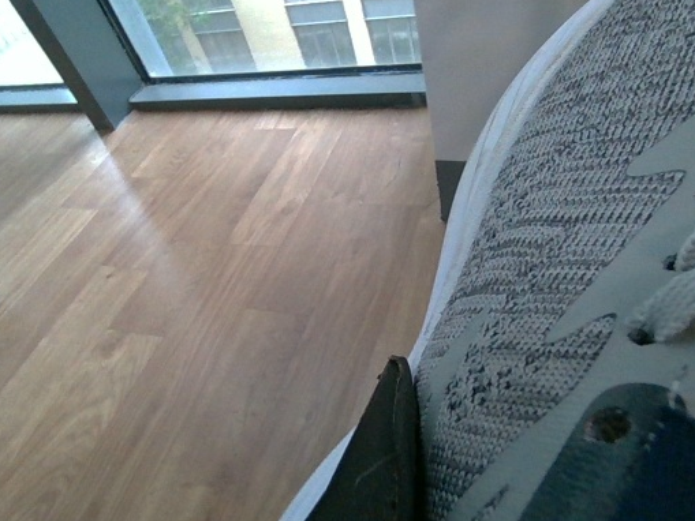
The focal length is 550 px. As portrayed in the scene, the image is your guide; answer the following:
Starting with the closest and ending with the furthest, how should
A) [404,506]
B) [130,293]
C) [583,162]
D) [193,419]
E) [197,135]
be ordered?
[404,506], [583,162], [193,419], [130,293], [197,135]

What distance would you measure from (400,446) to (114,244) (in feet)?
3.496

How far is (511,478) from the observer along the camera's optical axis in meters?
0.064

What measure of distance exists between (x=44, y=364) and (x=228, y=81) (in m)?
0.803

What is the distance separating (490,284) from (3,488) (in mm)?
836

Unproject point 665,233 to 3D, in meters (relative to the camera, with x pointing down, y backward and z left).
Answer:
(-0.004, -0.076, -0.046)

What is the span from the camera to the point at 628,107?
0.096m

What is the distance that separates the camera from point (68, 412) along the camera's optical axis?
0.778 m

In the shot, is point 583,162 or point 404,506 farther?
point 583,162

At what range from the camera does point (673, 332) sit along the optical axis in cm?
6.3

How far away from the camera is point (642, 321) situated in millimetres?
67

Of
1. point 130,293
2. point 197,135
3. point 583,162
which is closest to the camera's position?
point 583,162

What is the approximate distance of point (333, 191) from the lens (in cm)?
99.8

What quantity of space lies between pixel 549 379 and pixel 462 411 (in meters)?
0.014

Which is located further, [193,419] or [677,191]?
[193,419]

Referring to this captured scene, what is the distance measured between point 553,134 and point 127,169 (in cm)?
125.5

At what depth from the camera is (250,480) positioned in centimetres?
63.9

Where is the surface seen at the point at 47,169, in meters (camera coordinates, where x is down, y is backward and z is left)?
(-0.216, -1.310, 0.715)

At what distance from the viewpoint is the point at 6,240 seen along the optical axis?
3.709ft

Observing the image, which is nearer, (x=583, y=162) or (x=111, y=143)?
(x=583, y=162)

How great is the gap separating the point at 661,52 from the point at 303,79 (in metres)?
1.248

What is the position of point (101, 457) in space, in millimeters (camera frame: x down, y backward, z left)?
(256, -713, 319)

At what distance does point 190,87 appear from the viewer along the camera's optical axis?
137.4 centimetres
